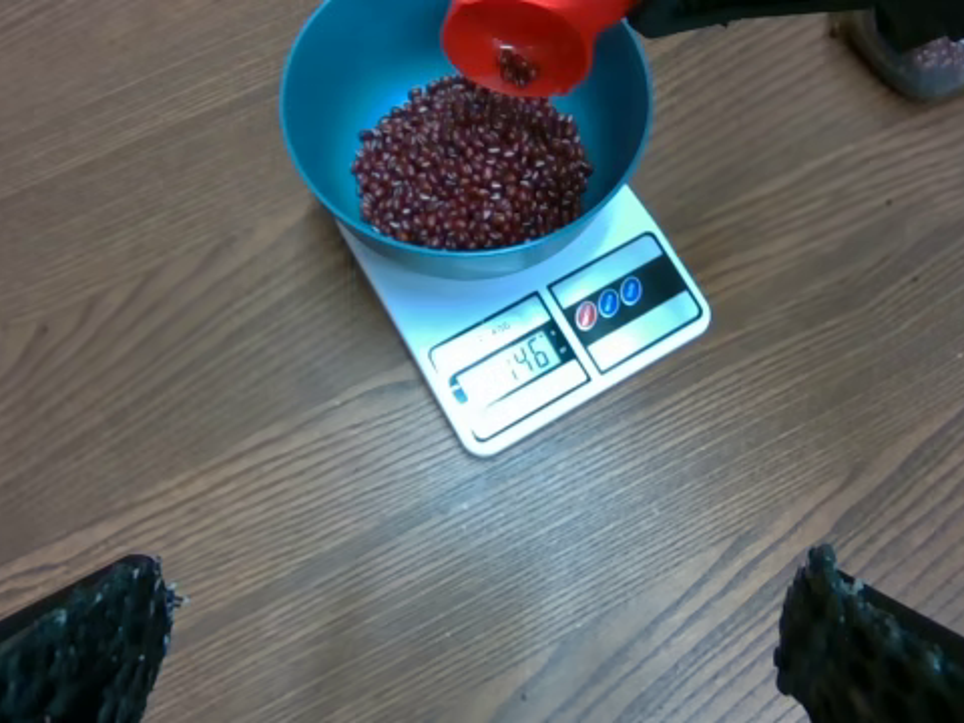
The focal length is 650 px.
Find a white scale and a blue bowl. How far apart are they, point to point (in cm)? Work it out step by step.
White scale: pixel (527, 340), depth ~ 34.6 cm
Blue bowl: pixel (366, 53), depth ~ 33.8 cm
Offset in the image plane ~ 17.1 cm
Depth offset = 34.6 - 33.8 = 0.8 cm
Distance = sqrt(offset in the image plane**2 + depth offset**2) = sqrt(17.1**2 + 0.8**2) = 17.1 cm
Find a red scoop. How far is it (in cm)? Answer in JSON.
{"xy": [549, 29], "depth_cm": 26.4}
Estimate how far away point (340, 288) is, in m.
0.38
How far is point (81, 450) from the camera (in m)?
0.34
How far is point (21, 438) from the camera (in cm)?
34.7
